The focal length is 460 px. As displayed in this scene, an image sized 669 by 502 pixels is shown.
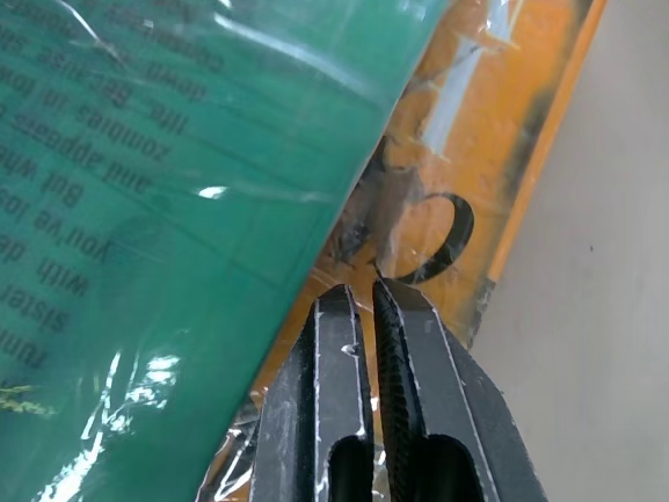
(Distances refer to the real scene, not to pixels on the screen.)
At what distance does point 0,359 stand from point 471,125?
0.376ft

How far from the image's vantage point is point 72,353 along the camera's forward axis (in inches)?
3.14

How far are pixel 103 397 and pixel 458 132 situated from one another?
9.9 centimetres

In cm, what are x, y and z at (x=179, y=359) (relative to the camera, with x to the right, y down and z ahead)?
(-2.8, 2.0, 8.2)

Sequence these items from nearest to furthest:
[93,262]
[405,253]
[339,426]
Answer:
1. [339,426]
2. [93,262]
3. [405,253]

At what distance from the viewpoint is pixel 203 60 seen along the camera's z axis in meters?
0.09

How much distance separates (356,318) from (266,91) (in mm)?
47

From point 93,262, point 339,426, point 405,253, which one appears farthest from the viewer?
point 405,253

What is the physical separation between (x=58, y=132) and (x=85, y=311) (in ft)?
0.11

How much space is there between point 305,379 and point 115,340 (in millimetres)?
37

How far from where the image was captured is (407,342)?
74 mm

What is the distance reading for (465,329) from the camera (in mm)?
122

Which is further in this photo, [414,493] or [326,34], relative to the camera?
[326,34]

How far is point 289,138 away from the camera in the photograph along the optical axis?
8.8 cm

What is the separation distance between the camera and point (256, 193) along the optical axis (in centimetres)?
8.6

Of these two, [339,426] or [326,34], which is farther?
[326,34]

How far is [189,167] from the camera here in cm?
8.5

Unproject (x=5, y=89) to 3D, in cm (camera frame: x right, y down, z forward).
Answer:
(-6.3, -3.1, 8.4)

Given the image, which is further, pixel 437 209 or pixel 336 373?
pixel 437 209

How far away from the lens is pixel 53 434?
7.7 centimetres

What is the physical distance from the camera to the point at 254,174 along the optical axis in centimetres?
8.6

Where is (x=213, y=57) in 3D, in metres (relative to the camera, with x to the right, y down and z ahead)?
(-0.024, -0.038, 0.088)
